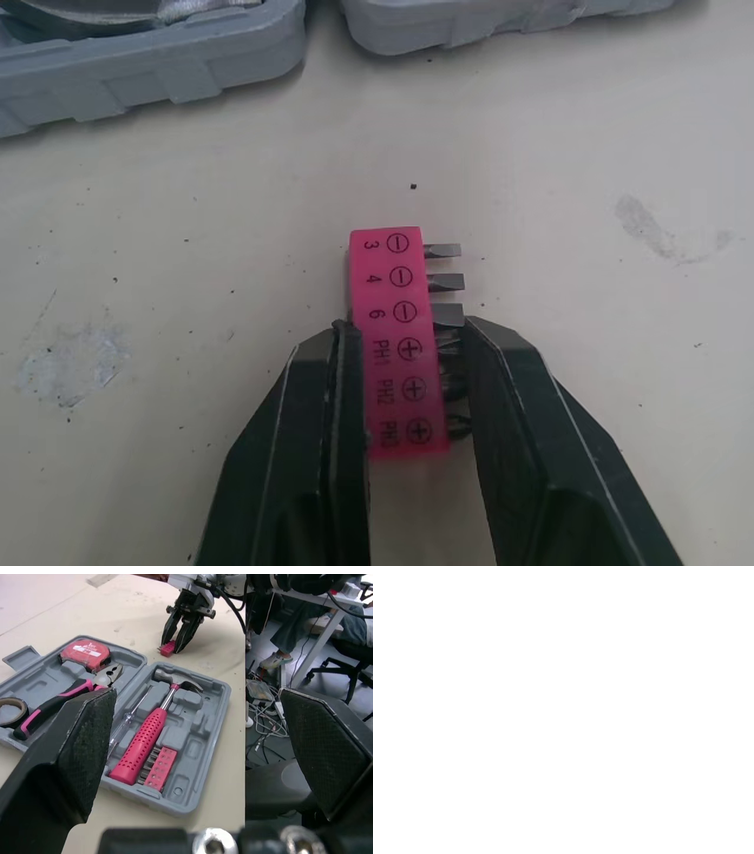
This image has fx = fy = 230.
**What is the distance between the surface at 176,611 and the open grey plastic tool case @ 194,743, measured point to point?**
About 26.1 centimetres.

**Between the surface at 128,776 and the open grey plastic tool case @ 194,743, which is nearer the lens?**
The surface at 128,776.

**Which is at a greater distance from the camera, the surface at 35,728 or the surface at 167,651?**
The surface at 167,651.

**Find the distance between the surface at 328,633 and the camera.**
About 119.9 centimetres.

**What's the as-the-crow-flies distance from the surface at 328,633 to the surface at 85,645?**
About 128.5 centimetres.

